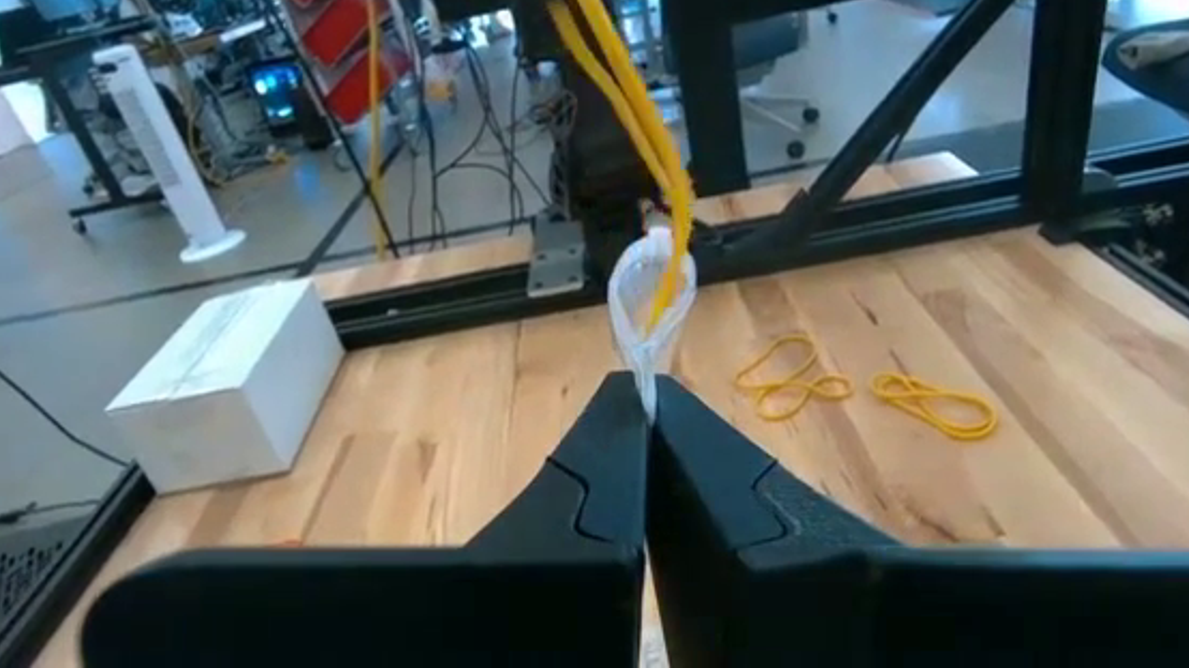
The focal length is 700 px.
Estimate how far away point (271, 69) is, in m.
4.20
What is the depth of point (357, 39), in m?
3.52
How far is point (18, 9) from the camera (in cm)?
325.3
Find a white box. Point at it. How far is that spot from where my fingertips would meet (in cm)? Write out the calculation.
Where the fingertips would meet: pixel (647, 409), depth ≈ 11.0 cm
White box: pixel (213, 411), depth ≈ 46.6 cm
Ahead = object depth - fingertip depth = 46.6 - 11.0 = 35.6 cm
Right of the fingertips ≈ -25.9 cm
Down from the fingertips ≈ 6.4 cm
Total distance = sqrt(ahead^2 + right^2 + down^2) = sqrt(35.6^2 + (-25.9)^2 + 6.4^2) = 44.5 cm
